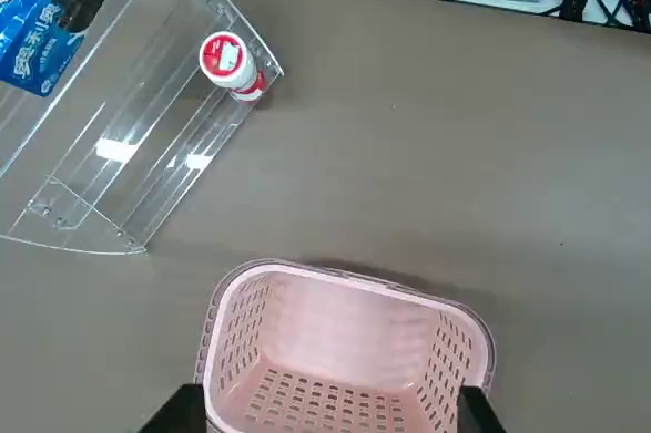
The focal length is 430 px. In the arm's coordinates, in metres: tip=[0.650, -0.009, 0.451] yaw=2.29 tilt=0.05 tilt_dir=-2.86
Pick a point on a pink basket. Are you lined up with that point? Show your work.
Pink basket: at (345, 280)
Spot straight below the gripper: (347, 280)
Gap right in the picture: about -0.002 m
Gap up in the picture: about 0.001 m
Picture right, in the arm's axes = (cos(yaw), sin(yaw)) = (cos(2.29), sin(2.29)) = (-0.659, 0.752)
Picture up, in the arm's axes = (-sin(yaw), cos(yaw)) = (-0.752, -0.659)
Move = gap right * picture right + gap up * picture up = -0.002 * (-0.659, 0.752) + 0.001 * (-0.752, -0.659) = (0.001, -0.002) m
Target = tip + move = (0.650, -0.009) + (0.001, -0.002) = (0.651, -0.011) m
Distance to move = sqrt(0.001^2 + (-0.002)^2) = 0.002 m
Lined up (within 0.02 m)? 0.002 < 0.02, so yes
